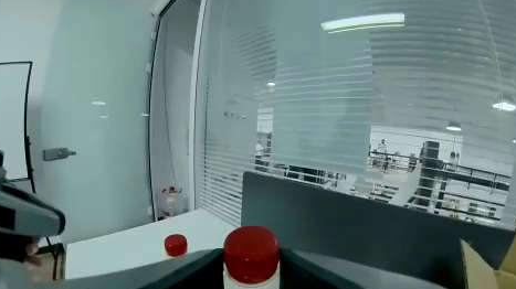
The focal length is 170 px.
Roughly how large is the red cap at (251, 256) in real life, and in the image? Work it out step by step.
Real size ≈ 3.0 cm
Endpoints: (251, 226), (251, 284)
Size in the image = 284 - 226 = 58 px
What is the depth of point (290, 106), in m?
0.52
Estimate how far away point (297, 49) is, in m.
0.46
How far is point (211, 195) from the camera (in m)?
0.80
